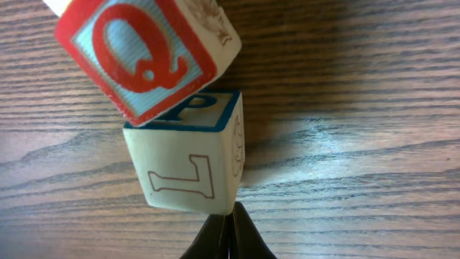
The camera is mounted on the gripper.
Reading the picture downward from its upper edge, which comes last, the numbered block located at [185, 147] or the top block located at [154, 47]?
=> The numbered block
Measuring sideways from the top block located at [154, 47], which edge of the frame, left or right, could a ruler reach in the shortest distance?
=> Left
